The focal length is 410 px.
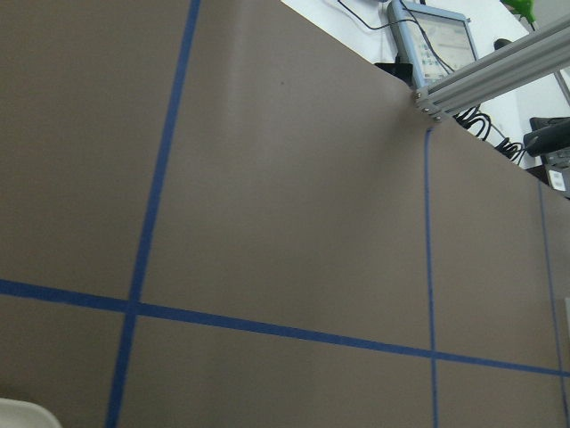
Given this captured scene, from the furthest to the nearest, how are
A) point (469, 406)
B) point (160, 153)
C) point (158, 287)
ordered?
1. point (469, 406)
2. point (160, 153)
3. point (158, 287)

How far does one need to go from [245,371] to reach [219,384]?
28mm

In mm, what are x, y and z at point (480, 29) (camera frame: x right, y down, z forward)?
(539, -515, 1140)

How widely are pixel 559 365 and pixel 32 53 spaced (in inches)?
36.83

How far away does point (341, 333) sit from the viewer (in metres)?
0.465

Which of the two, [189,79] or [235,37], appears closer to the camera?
[189,79]

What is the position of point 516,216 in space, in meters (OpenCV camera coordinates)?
(0.443, 0.000, 0.795)

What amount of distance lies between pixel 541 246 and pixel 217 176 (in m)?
0.725

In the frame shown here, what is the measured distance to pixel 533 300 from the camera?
0.760 m

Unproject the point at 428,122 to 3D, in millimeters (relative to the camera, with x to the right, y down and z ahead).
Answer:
(232, -152, 670)

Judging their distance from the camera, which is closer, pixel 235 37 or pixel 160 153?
pixel 160 153

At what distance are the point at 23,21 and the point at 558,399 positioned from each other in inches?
37.26

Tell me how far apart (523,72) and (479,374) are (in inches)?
16.87

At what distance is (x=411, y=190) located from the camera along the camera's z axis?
604mm

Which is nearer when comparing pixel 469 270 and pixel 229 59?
pixel 229 59

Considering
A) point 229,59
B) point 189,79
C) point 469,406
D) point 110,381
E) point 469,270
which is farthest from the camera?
point 469,270

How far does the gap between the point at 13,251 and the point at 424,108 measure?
580 mm

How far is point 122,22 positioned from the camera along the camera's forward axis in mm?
384

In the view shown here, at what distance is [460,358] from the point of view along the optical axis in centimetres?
58.8

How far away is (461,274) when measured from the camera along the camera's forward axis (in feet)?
2.090

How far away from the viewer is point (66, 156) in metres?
0.331

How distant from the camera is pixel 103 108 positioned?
35.7cm

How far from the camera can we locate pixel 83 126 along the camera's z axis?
0.344 m
